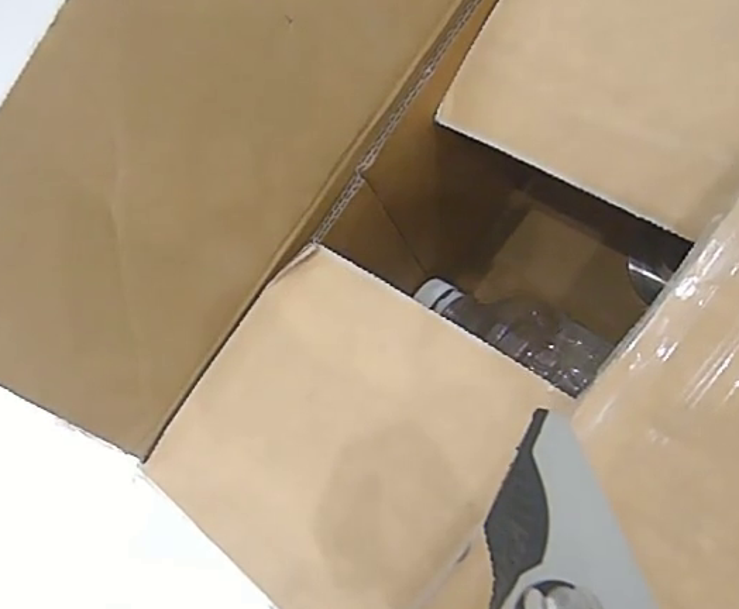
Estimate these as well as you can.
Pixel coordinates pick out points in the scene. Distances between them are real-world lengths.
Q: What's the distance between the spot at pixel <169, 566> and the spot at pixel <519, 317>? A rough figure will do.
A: I'd say 25 cm.
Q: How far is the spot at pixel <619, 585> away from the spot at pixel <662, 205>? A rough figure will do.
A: Roughly 21 cm in a straight line.
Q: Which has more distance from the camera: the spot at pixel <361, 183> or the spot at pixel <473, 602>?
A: The spot at pixel <361, 183> is the more distant one.
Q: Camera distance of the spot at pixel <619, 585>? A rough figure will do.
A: Estimated at 10 cm.
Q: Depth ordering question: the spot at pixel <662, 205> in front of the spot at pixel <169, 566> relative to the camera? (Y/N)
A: Y.
